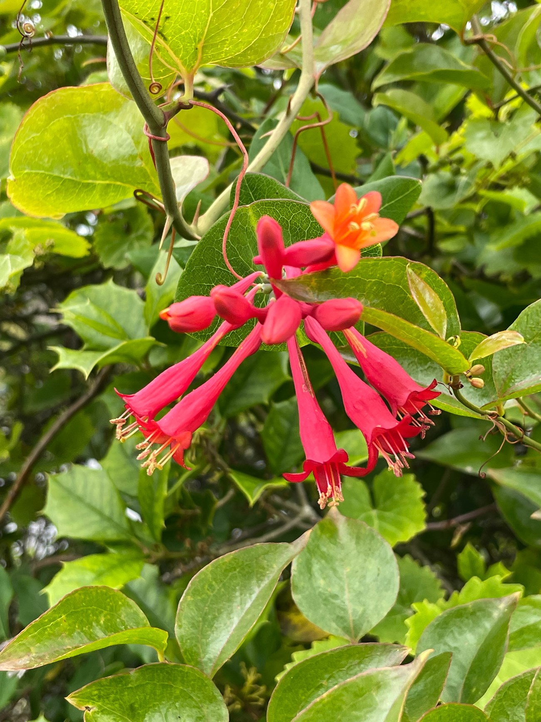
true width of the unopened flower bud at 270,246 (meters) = 0.006
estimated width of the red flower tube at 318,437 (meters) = 0.018
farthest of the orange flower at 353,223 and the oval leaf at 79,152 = oval leaf
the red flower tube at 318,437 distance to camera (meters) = 0.231
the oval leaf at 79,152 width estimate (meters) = 0.041
